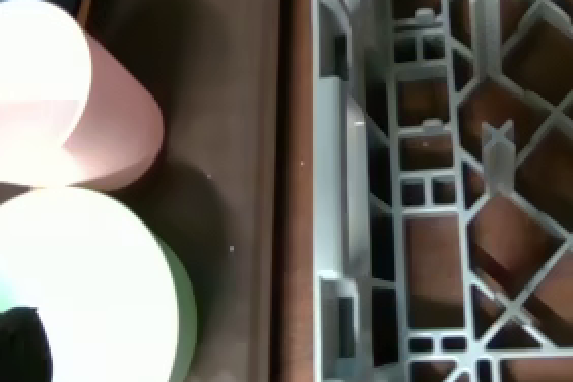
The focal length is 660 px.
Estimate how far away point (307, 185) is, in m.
0.316
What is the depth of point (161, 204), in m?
0.326
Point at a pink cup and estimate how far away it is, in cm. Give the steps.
Location: (43, 120)
Edges: (40, 186), (46, 3)
Apparent size = sqrt((46 - 40)^2 + (186 - 3)^2) = 183 px
Physical size ≈ 7.5 cm
Depth = focal length * physical size / apparent size = 660 * 7.5 / 183 = 27.0 cm
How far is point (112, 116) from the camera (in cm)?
27.5
